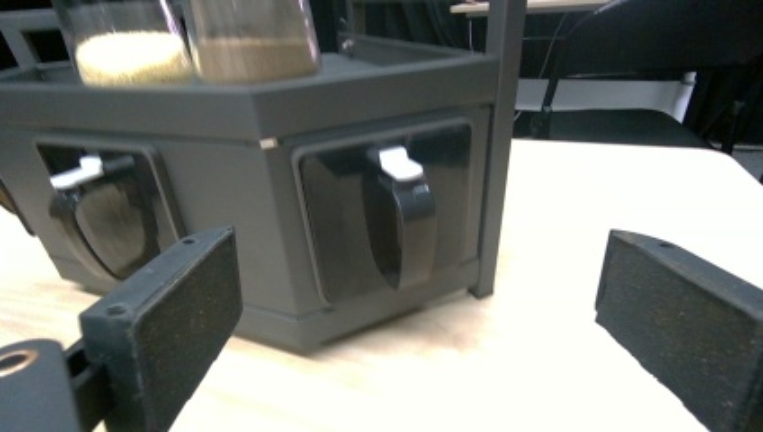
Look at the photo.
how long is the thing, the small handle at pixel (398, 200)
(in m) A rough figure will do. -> Roughly 0.06 m.
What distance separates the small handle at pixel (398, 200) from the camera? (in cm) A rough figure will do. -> Roughly 15 cm.
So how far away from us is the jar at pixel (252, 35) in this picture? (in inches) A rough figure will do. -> Roughly 7 in.
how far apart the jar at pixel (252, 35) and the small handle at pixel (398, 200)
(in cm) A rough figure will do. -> Roughly 10 cm.
